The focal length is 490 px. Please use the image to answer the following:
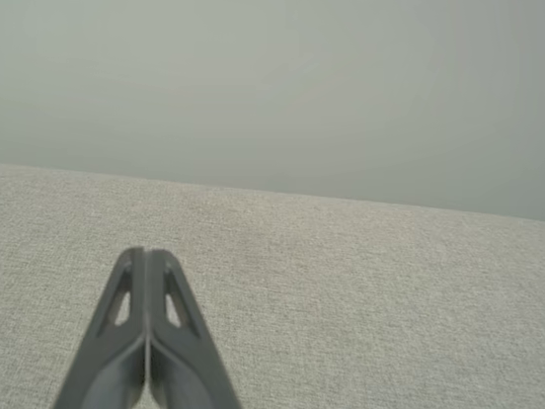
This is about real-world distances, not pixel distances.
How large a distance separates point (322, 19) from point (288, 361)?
346 mm

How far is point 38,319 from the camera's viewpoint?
9.58 inches

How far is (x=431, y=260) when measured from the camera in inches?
14.87

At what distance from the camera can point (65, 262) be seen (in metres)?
0.286

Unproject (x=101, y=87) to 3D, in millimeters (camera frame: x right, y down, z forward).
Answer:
(-184, -130, 511)

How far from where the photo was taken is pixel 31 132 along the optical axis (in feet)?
1.749

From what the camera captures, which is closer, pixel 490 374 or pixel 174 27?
pixel 490 374

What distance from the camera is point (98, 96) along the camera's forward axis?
51.5 cm

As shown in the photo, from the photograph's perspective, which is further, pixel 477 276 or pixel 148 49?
pixel 148 49

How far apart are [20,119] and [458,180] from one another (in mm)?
494

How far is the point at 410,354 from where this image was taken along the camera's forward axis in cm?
28.9

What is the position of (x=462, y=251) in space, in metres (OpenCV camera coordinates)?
(0.131, 0.034, 0.397)

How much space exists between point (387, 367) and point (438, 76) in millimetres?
341

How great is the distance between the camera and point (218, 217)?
36.7 centimetres

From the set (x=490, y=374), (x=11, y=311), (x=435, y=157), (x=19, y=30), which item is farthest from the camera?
(x=435, y=157)

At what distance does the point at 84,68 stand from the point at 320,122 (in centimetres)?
25.9

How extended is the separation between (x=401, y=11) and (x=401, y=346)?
32.8 centimetres

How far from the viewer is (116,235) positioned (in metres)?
0.320

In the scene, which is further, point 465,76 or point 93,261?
point 465,76

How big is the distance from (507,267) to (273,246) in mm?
165

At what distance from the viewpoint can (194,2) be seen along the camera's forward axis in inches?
18.75

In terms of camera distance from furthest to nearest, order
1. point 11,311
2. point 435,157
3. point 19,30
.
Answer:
point 435,157, point 19,30, point 11,311

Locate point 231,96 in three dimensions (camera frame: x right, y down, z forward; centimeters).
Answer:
(-4.3, -11.4, 52.5)
